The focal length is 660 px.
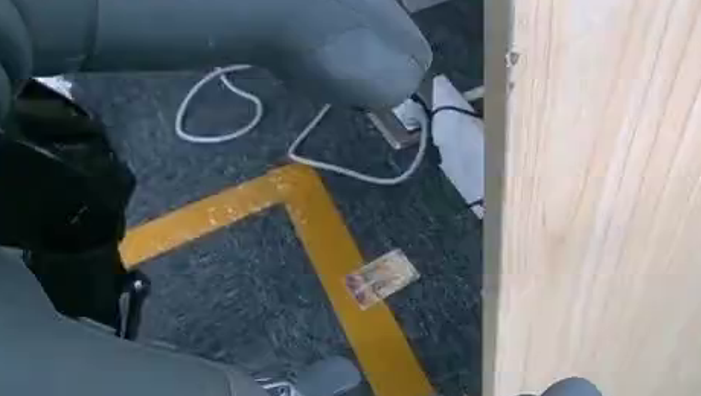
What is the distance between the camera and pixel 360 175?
0.89m

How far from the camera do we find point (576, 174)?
0.26 m

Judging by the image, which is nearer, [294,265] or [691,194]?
[691,194]

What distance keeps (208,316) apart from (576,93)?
0.66 metres

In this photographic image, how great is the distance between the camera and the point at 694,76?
9.73 inches

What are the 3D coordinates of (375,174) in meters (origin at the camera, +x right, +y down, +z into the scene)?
(0.036, -0.031, 0.894)

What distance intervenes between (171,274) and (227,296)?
7.9cm

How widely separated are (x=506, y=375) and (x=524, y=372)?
0.059ft

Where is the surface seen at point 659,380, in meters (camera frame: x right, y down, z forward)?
(0.265, 0.157, 0.532)

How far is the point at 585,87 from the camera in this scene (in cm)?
22.3

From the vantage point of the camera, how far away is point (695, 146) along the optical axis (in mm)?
287

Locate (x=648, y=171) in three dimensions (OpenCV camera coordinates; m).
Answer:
(0.133, -0.012, 0.282)

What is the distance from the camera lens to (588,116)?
0.24 meters

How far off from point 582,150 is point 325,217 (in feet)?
2.06

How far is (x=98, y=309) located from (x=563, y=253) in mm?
338

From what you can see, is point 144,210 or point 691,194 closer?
point 691,194

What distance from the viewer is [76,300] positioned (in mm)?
470

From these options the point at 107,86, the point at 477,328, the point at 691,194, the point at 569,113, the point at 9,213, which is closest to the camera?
the point at 569,113

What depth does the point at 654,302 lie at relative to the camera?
0.40 meters

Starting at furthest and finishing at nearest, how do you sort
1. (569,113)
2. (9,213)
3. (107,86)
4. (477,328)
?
(107,86) → (477,328) → (9,213) → (569,113)

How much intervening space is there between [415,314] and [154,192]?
38.9 cm

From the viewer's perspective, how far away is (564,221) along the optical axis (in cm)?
28.1

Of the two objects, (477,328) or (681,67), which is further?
(477,328)
